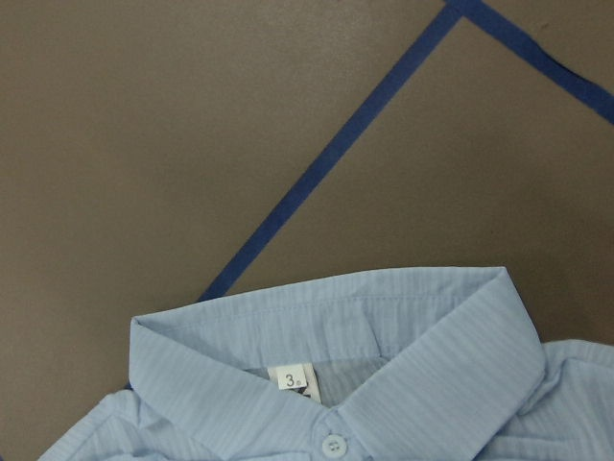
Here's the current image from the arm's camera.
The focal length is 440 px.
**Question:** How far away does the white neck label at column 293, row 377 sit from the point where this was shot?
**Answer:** Somewhere near 233 millimetres.

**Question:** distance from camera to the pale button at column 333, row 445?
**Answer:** Looks like 224 millimetres.

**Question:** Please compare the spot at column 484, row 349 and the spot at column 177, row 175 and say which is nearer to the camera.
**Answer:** The spot at column 484, row 349 is nearer.

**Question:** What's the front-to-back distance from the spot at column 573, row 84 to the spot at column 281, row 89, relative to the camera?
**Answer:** That's about 38 millimetres.

